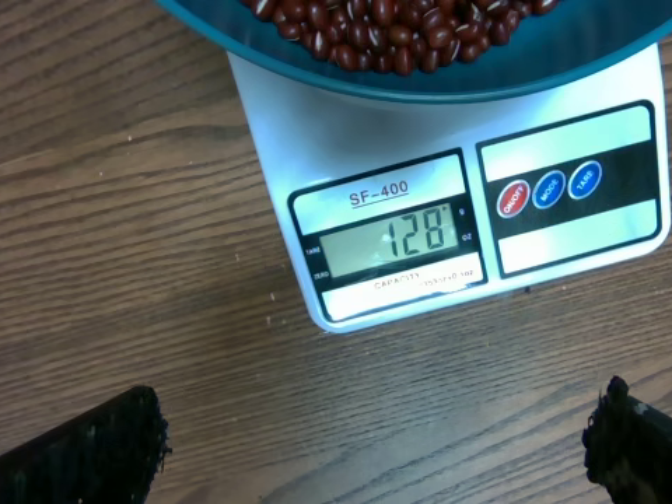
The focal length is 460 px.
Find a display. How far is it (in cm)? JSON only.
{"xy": [417, 233], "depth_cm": 17.9}
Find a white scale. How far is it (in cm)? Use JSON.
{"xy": [448, 203], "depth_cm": 17.6}
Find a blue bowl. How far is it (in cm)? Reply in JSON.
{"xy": [591, 41], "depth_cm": 10.2}
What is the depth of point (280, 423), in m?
0.211
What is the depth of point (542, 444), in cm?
21.8
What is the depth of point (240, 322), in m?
0.202
